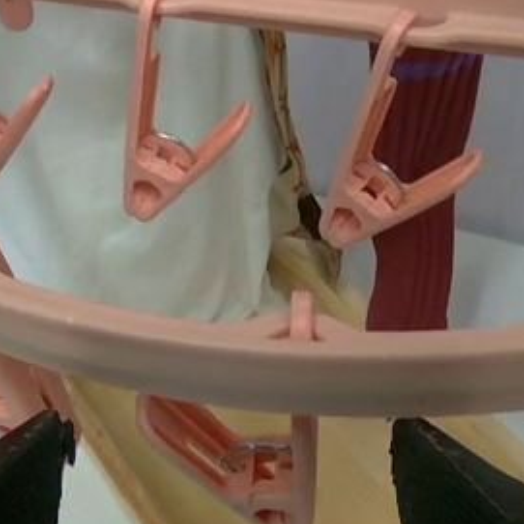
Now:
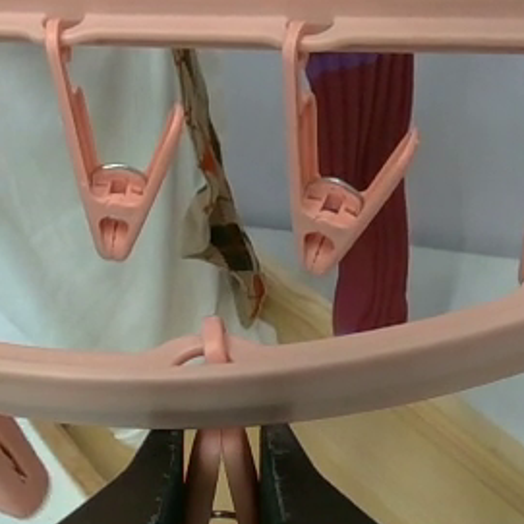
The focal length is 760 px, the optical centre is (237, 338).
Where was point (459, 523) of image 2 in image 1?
hidden
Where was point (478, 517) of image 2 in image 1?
hidden
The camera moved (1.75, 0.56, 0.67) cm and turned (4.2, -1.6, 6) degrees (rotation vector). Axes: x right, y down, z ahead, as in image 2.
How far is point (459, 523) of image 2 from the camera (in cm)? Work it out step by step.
Same point in image 1: hidden, so can't triangulate
Depth by eye ≈ 51.9 cm
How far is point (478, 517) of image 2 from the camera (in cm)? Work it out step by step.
Same point in image 1: hidden, so can't triangulate
Depth by eye ≈ 52.0 cm
